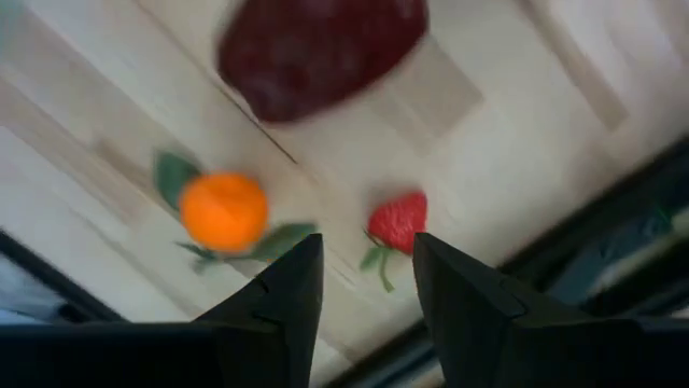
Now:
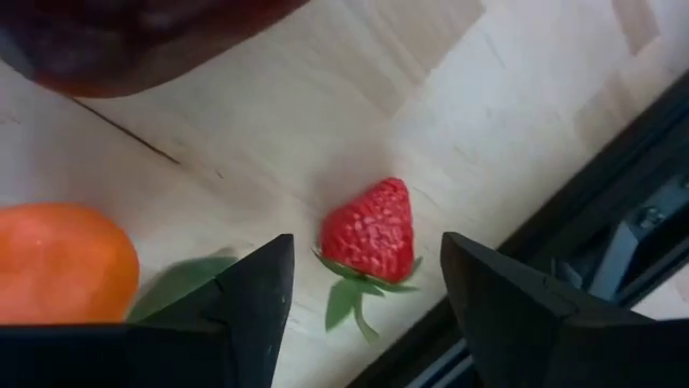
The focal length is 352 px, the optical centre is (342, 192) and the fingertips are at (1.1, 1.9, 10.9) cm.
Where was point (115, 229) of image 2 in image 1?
[261, 196]
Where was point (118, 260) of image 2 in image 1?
[258, 215]
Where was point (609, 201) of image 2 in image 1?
[580, 234]
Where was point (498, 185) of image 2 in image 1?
[500, 212]
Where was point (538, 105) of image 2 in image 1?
[530, 159]
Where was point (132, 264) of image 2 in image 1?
[264, 218]
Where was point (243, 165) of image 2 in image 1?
[333, 173]
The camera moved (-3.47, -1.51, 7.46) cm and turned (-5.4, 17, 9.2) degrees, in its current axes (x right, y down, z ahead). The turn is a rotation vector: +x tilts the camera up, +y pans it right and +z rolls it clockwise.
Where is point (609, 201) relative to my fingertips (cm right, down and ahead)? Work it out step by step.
Match in image 1: (580, 234)
Lens distortion: small
With the camera's turn undone = (580, 234) rotated by (5.4, -17, -9.2) degrees = (451, 172)
Parallax in x = 451 - 609 = -158 px
Pixels from centre = 451 - 342 = 109 px
Depth = (focal length * move right - pixels from centre * move ahead) / parallax = (352 * (-3.47) - 109 * 7.46) / (-158) = (-1221.44 - 813.14) / (-158) = -2034.58 / (-158) = 12.9 cm
Right of the camera ≈ 10.0 cm
Down from the camera ≈ 0.3 cm
From the fingertips = (right, down, depth) - fingertips = (10.0, 0.3, 12.9) - (1.1, 1.9, 10.9) = (8.9, -1.6, 2.0) cm
Between the fingers? no
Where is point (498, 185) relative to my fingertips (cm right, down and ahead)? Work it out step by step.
Match in image 1: (500, 212)
Lens distortion: small
With the camera's turn undone = (500, 212) rotated by (5.4, -17, -9.2) degrees = (385, 163)
Parallax in x = 385 - 498 = -113 px
Pixels from centre = 385 - 342 = 43 px
Depth = (focal length * move right - pixels from centre * move ahead) / parallax = (352 * (-3.47) - 43 * 7.46) / (-113) = (-1221.44 - 320.78) / (-113) = -1542.22 / (-113) = 13.6 cm
Right of the camera = (x - centre x) * depth / focal length = (498 - 342) * 13.6 / 352 = 6.0 cm
Down from the camera = (y - centre y) * depth / focal length = (185 - 192) * 13.6 / 352 = -0.3 cm
From the fingertips = (right, down, depth) - fingertips = (6.0, -0.3, 13.6) - (1.1, 1.9, 10.9) = (4.9, -2.2, 2.7) cm
Between the fingers? no
